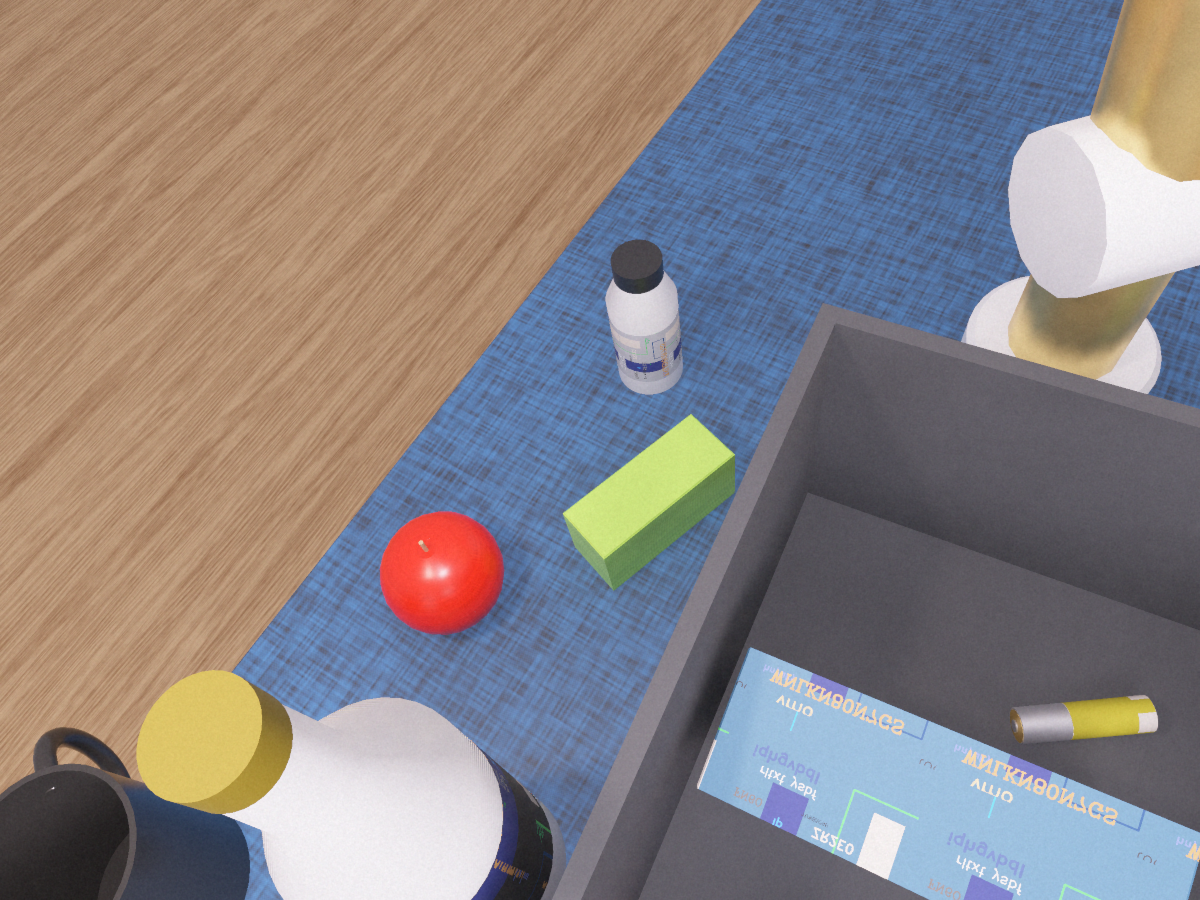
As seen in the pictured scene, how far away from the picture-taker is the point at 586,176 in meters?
1.963

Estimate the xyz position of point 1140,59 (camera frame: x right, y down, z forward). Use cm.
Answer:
(22.3, -16.1, 37.0)

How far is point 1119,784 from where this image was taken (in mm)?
445

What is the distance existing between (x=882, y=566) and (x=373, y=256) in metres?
1.622

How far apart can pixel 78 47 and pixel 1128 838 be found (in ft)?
9.679

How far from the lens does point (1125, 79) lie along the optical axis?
0.381 m

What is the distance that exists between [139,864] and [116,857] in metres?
0.125

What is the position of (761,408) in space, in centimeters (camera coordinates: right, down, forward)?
(10.5, -2.7, 58.2)

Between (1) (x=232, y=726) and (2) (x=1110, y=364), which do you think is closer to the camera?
(1) (x=232, y=726)

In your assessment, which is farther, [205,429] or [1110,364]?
[205,429]

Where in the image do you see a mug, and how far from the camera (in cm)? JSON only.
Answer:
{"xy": [90, 834], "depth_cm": 46.8}

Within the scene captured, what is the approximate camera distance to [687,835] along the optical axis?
459mm

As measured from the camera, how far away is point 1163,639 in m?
0.477

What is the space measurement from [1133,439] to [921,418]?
0.292ft

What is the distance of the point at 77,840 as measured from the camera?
46.1 cm

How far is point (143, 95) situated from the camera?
7.580ft

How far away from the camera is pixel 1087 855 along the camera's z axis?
1.079 feet

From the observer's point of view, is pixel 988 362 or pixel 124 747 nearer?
pixel 988 362
